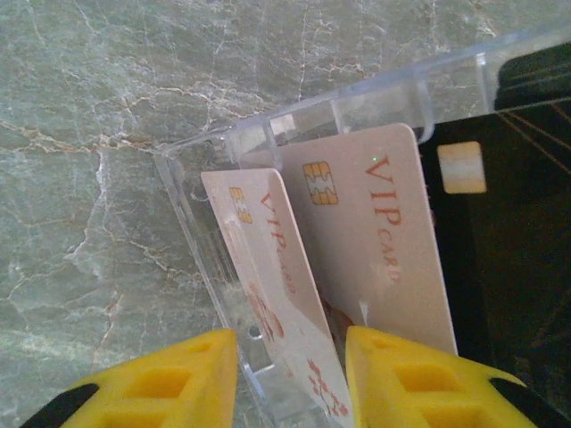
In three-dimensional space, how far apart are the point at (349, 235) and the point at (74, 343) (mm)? about 110 mm
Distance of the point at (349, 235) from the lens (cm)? about 9.0 cm
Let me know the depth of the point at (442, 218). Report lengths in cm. about 8.1 cm
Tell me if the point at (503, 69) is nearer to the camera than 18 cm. yes
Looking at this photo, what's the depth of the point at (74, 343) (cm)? about 12.7 cm
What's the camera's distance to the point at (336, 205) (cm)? about 8.9 cm
